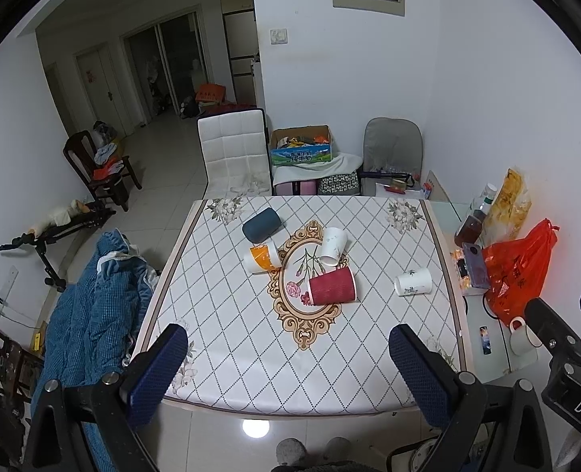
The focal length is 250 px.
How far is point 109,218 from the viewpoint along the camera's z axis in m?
2.051

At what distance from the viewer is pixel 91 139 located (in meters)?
1.833

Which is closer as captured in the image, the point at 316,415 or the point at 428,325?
the point at 316,415

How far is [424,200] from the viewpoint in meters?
0.843

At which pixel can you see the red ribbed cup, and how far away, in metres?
(333, 286), 0.549 metres

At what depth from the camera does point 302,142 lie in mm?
1355

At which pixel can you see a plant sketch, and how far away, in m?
[333, 246], 0.644 m

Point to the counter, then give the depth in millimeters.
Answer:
[244,374], 480 millimeters

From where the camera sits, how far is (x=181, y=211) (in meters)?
1.999

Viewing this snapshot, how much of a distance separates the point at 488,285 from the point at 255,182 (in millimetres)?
1292

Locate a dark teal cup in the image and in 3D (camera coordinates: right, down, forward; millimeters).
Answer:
[262,223], at (-82, -37, 716)

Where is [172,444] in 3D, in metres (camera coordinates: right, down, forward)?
(-0.606, 1.051, 0.798)

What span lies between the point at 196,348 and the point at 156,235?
5.247 ft

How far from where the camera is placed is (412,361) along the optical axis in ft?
0.276

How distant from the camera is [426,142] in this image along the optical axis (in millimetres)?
1280

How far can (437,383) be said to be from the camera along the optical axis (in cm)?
6.4

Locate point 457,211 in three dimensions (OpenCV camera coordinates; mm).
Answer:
(657, -108, 804)

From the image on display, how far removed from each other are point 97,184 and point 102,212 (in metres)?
0.289

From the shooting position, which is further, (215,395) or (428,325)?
(428,325)

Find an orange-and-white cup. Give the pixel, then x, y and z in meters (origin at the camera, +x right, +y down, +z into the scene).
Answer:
[262, 257], at (-0.071, 0.054, 0.620)

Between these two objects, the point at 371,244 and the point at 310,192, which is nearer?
the point at 371,244

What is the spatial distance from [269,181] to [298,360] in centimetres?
113.6
